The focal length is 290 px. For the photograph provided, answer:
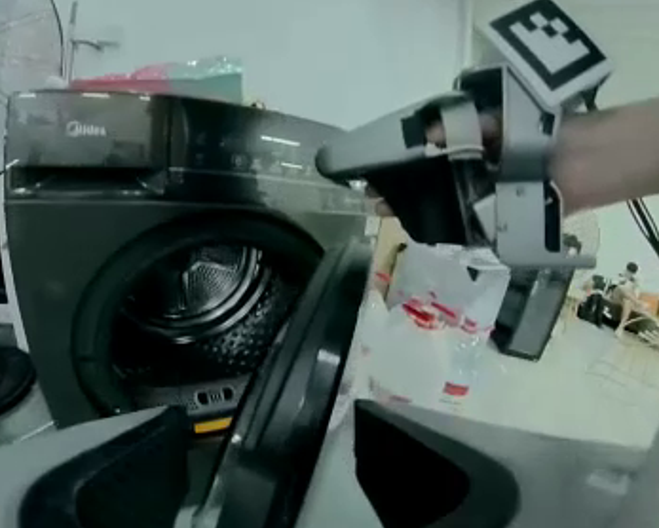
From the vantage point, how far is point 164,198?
30.3 cm

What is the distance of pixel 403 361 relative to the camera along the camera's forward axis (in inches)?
35.58

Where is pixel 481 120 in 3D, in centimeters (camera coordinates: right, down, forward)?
(9.8, -8.8, 16.6)

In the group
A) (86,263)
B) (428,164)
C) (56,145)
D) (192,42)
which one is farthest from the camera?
(192,42)

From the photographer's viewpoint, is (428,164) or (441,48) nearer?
(428,164)

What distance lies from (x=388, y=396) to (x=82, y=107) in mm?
1033

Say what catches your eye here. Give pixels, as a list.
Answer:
- open drum (188, 291)

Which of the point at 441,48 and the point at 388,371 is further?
the point at 441,48

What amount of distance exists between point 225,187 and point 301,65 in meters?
1.048

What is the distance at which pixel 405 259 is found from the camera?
1.670 m

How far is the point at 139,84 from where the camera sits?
26.8 cm

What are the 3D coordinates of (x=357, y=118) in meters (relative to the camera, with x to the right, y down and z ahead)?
(0.158, -0.701, 1.331)

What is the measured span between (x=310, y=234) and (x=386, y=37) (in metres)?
1.439

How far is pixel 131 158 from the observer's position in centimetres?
27.0

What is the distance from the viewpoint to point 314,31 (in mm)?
1063

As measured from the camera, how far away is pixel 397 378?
2.969ft

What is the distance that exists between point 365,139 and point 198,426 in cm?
54.8

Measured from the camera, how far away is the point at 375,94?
1348 millimetres
